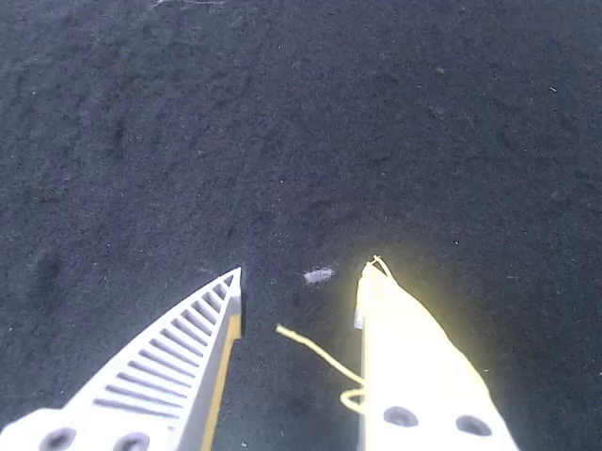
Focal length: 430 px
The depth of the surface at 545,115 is 23.8 centimeters.
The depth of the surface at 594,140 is 23.3 centimeters.
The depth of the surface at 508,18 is 27.1 centimeters.
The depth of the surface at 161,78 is 23.0 centimeters.
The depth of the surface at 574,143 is 23.1 centimeters.
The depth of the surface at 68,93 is 22.3 centimeters.
